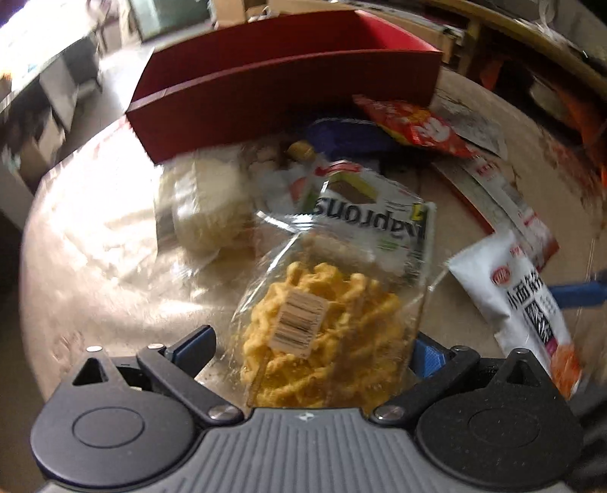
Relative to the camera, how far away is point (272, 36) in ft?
0.88

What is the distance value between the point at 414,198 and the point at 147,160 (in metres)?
0.23

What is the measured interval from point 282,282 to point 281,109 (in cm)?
15.7

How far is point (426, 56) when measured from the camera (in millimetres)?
185

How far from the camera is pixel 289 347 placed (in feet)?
0.36

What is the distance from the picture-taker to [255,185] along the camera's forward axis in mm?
199

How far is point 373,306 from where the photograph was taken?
0.404 ft

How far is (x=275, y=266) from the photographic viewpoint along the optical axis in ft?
0.41

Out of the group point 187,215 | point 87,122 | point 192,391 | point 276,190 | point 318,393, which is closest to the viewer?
point 192,391

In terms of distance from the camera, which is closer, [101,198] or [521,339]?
[521,339]

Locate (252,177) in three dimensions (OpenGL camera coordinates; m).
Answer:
(-0.041, 0.065, -0.203)

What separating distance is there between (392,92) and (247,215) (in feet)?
0.61

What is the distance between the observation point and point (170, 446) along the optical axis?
4.4cm

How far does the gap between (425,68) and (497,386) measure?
259 millimetres

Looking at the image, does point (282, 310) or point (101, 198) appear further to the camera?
point (101, 198)

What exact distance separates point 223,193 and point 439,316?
14.1cm

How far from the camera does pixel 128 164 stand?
222 mm

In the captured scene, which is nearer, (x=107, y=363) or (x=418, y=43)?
(x=107, y=363)

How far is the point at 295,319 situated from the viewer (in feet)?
0.37

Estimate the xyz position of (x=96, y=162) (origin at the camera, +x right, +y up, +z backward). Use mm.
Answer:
(-230, 111, -231)

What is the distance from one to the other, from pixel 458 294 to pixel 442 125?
5.64 inches

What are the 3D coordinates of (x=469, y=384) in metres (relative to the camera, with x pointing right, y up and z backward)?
(0.056, -0.041, -0.079)

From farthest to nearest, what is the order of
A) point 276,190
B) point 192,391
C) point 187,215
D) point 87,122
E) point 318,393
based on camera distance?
point 87,122 → point 276,190 → point 187,215 → point 318,393 → point 192,391
